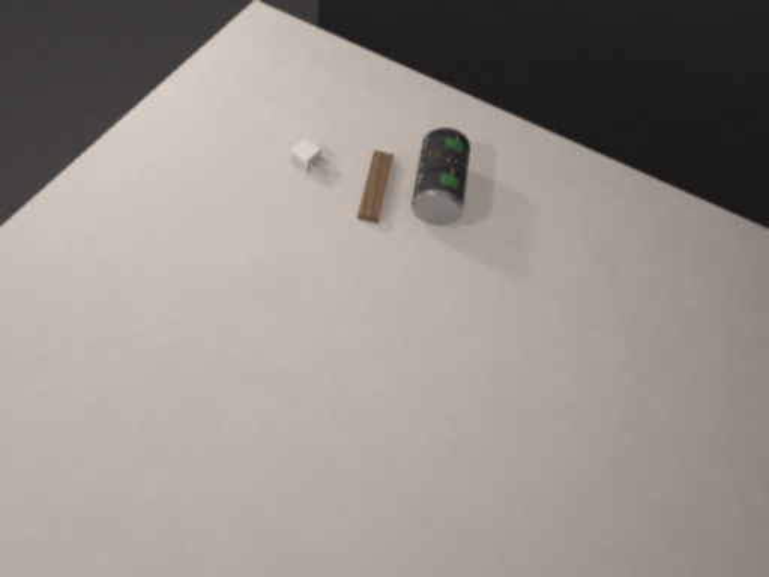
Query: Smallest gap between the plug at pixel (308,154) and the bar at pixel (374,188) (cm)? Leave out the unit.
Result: 5.3
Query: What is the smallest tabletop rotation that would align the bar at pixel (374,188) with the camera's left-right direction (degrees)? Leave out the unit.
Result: 80
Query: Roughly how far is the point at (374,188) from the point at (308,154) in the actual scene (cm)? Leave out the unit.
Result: 9.8
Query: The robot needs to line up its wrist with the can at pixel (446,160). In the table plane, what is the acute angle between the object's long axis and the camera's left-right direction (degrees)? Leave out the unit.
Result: 81
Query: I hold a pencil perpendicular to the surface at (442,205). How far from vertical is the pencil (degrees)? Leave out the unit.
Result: 89
